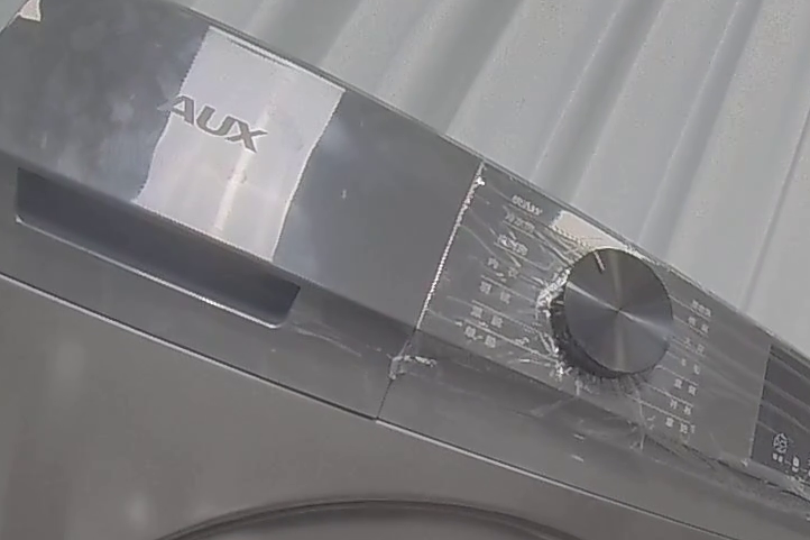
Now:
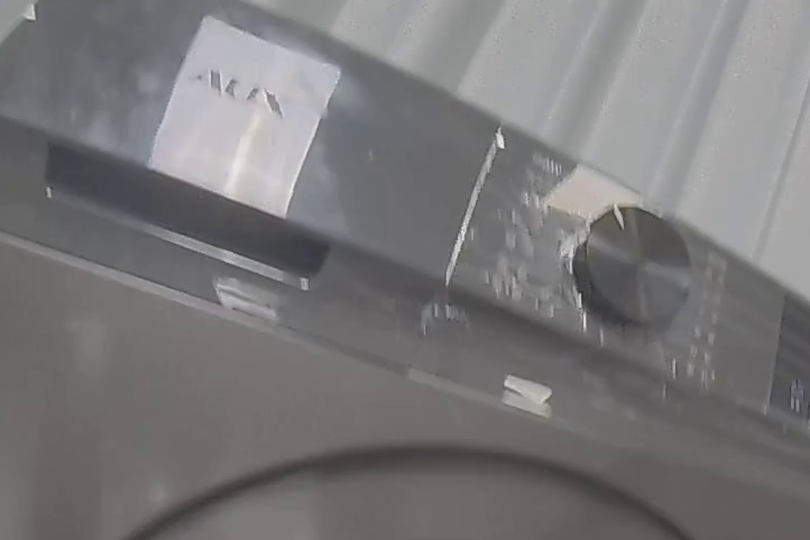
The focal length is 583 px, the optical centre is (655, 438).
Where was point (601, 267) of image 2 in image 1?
[579, 316]
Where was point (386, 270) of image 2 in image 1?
[357, 315]
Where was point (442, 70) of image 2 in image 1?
[439, 95]
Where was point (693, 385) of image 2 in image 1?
[672, 438]
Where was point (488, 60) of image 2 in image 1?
[486, 84]
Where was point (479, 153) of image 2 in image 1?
[458, 194]
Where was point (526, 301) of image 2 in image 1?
[500, 350]
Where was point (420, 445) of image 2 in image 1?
[388, 495]
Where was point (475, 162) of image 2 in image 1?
[452, 203]
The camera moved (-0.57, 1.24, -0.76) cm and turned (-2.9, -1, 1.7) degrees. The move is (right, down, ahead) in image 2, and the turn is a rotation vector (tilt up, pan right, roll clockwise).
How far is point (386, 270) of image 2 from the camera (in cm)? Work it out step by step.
Same point in image 1: (357, 315)
Lens distortion: too large to triangulate
Depth ≈ 21.8 cm
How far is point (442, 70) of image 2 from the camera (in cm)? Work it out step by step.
Same point in image 1: (439, 95)
Lens distortion: too large to triangulate
Depth ≈ 68.2 cm
